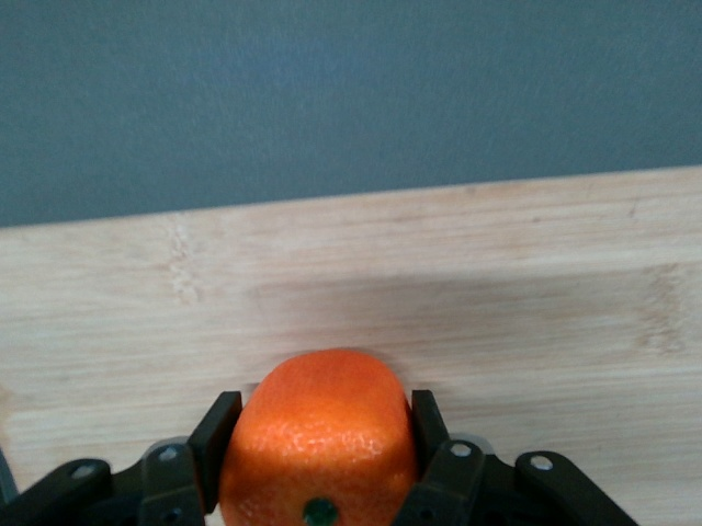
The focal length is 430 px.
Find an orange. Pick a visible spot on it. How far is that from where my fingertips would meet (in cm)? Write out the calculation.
Where the fingertips would meet: at (327, 428), depth: about 16.4 cm
Orange: at (320, 454), depth: about 11.5 cm
Ahead = object depth - fingertip depth = 11.5 - 16.4 = -4.9 cm
Right of the fingertips: about 0.1 cm
Down from the fingertips: about -1.2 cm
Distance = sqrt(ahead^2 + right^2 + down^2) = sqrt((-4.9)^2 + 0.1^2 + (-1.2)^2) = 5.0 cm
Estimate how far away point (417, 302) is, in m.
0.163
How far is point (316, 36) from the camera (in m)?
0.160
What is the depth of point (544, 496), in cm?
9.5
